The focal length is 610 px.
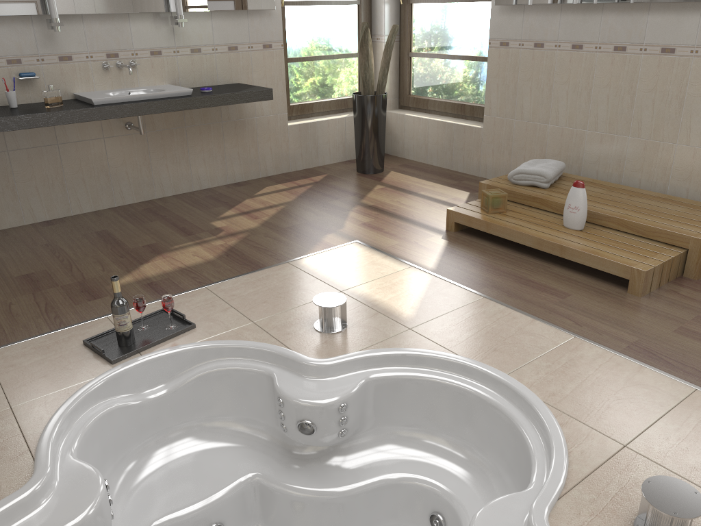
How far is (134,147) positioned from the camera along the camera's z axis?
14.4 ft

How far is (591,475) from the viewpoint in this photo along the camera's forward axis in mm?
1823

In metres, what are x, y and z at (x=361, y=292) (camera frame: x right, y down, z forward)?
(0.06, 0.15, 3.02)

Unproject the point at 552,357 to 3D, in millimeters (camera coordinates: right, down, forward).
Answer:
(813, 378, 2439)

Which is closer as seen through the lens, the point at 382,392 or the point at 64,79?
the point at 382,392

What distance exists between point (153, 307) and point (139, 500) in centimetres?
93

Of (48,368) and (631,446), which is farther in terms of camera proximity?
(48,368)

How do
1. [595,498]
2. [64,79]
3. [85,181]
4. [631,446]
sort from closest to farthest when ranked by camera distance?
[595,498] < [631,446] < [64,79] < [85,181]

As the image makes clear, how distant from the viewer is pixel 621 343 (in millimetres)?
2526

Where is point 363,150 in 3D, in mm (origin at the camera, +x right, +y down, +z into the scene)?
(112, -941, 5072)

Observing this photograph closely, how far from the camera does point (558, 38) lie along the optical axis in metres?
4.14

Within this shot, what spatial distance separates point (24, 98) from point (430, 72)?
3244 mm

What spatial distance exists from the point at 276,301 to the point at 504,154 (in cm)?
260

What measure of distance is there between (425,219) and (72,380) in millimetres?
2421

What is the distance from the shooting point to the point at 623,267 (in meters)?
2.95

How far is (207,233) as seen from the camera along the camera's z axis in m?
3.85

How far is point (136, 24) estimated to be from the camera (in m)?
4.14

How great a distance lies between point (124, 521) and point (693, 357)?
227 centimetres

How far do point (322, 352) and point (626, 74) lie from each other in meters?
2.77

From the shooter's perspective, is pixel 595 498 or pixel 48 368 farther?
pixel 48 368

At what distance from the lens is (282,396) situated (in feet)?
7.64

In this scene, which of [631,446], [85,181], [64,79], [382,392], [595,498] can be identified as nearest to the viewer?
[595,498]

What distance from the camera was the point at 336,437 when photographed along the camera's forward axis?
2.36 m
